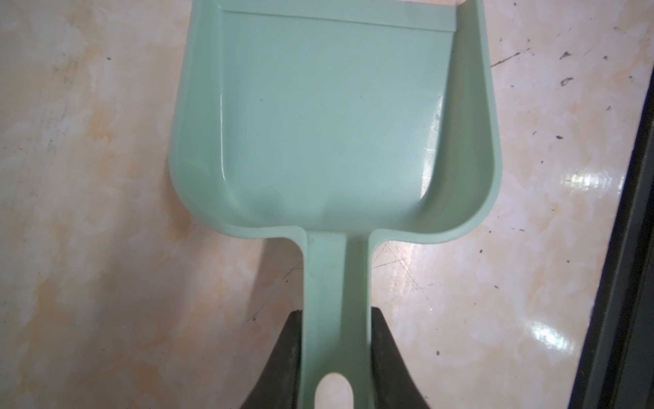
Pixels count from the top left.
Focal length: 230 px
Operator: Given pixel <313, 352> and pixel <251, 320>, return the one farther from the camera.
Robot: pixel <251, 320>
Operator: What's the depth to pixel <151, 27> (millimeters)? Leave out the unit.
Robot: 121
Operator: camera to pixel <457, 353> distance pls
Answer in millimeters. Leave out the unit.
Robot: 131
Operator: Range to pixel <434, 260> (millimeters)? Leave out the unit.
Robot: 130
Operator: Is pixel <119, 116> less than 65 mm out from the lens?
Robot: no
